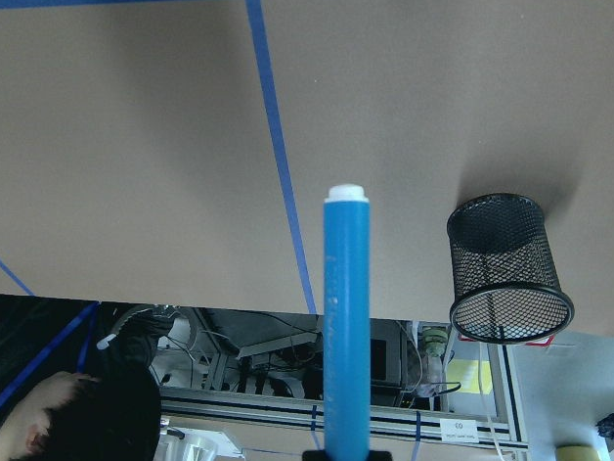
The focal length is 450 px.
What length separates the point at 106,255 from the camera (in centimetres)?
54.8

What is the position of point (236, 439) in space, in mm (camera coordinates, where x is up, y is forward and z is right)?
(-570, 1227, -193)

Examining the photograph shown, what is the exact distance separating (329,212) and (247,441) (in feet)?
4.100

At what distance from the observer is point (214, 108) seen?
0.358 m

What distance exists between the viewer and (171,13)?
0.302 metres

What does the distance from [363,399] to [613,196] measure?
13.60 inches

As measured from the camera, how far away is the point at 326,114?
348 millimetres

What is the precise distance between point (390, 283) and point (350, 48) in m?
0.286

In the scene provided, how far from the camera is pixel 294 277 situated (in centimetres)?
53.1

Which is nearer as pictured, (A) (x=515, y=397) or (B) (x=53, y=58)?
(B) (x=53, y=58)

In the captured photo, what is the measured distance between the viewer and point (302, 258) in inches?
19.70

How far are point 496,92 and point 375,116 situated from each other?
8.5cm

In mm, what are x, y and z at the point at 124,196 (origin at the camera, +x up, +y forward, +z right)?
(35, 457, -185)

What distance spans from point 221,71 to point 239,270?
26.1 cm

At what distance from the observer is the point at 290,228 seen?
46.2cm

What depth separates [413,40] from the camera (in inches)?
11.60

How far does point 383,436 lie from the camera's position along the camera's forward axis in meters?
1.054

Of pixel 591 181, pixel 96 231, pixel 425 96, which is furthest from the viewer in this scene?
pixel 96 231

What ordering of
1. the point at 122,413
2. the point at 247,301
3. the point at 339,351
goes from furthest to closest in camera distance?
the point at 122,413, the point at 247,301, the point at 339,351

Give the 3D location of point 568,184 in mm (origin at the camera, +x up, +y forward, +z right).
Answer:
(38, 370, 215)

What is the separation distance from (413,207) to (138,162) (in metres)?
0.257

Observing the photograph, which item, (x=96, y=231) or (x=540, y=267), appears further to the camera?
(x=96, y=231)

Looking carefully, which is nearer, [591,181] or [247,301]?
[591,181]
